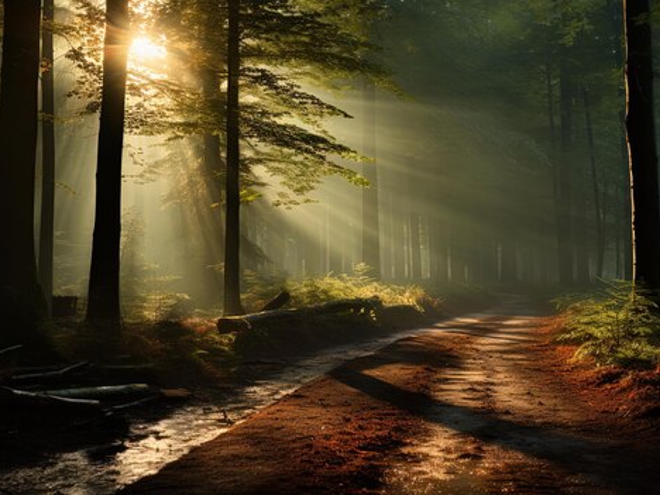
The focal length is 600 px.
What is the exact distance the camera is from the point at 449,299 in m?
31.5

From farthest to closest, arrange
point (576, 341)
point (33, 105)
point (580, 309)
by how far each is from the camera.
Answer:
point (580, 309) → point (576, 341) → point (33, 105)

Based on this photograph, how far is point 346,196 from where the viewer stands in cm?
5252

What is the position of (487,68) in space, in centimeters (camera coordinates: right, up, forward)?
(1029, 1172, 3913)

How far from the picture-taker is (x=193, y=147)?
23.6 meters

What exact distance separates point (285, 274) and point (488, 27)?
26094mm

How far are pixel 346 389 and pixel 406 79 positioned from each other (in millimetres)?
27347

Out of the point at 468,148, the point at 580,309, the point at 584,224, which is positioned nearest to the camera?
the point at 580,309

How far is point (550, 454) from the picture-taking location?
19.8 ft

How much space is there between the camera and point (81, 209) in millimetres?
43938

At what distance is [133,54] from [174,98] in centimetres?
229

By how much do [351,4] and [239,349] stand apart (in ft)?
36.9

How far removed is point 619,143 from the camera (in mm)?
48007

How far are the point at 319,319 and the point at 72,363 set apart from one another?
8.70 m

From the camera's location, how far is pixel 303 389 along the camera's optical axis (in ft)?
31.5

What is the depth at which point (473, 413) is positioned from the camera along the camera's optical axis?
7.92 meters

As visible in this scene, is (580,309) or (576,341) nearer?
(576,341)

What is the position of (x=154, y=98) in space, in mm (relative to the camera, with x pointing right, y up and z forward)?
(-4352, 3707, 14928)

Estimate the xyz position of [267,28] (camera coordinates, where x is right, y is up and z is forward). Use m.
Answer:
(-1.66, 5.78, 15.88)

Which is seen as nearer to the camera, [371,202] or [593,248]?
[371,202]

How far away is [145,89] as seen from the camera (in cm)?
1454

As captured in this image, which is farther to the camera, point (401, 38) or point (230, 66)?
point (401, 38)

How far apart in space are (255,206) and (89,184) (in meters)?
22.4
